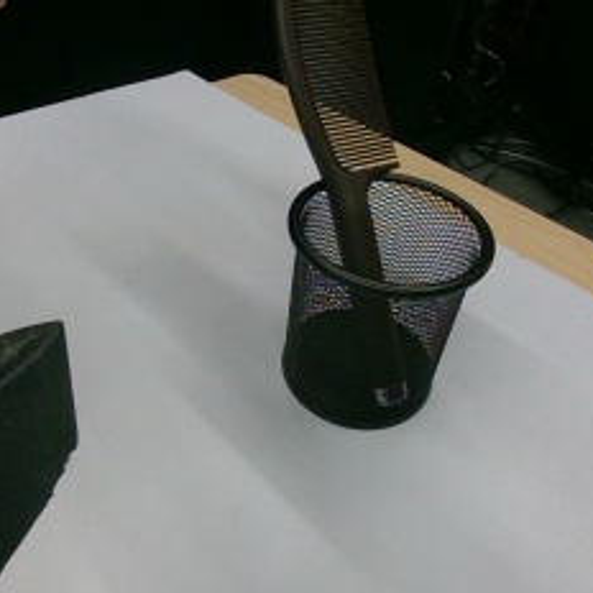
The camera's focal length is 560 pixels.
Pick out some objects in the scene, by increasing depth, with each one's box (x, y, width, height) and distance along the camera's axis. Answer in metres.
- dark brown comb: [276, 0, 130, 404], 0.248 m
- black mesh pen holder: [281, 174, 215, 255], 0.283 m

